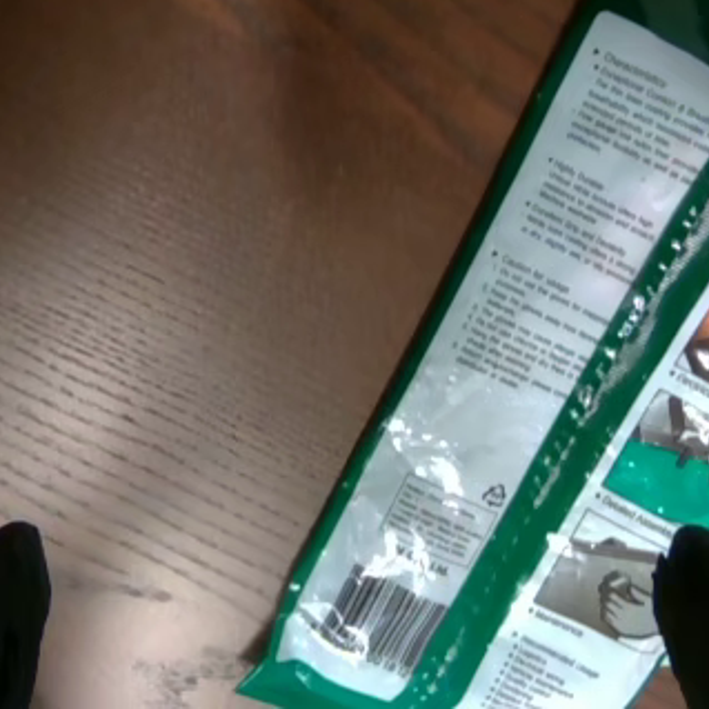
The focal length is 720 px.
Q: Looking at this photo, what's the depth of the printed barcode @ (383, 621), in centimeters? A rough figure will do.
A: 25 cm
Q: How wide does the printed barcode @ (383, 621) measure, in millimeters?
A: 36 mm
